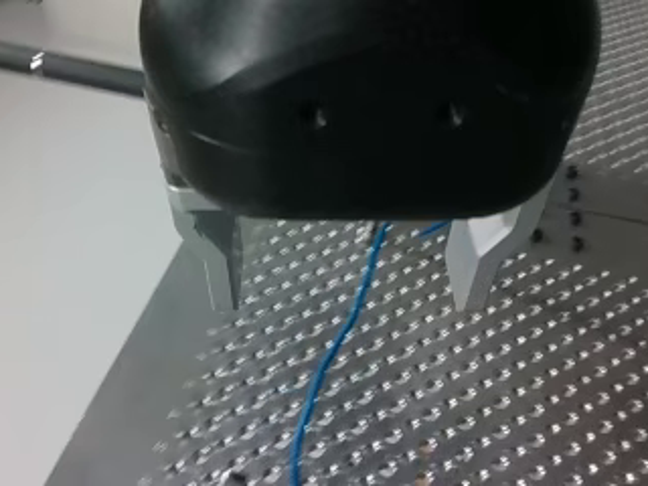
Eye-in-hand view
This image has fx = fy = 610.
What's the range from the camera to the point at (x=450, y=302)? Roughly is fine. The depth is 43 cm.
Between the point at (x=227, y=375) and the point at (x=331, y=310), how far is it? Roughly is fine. Just about 8 cm.
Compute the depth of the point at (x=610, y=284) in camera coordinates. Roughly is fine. 45 cm, roughly.
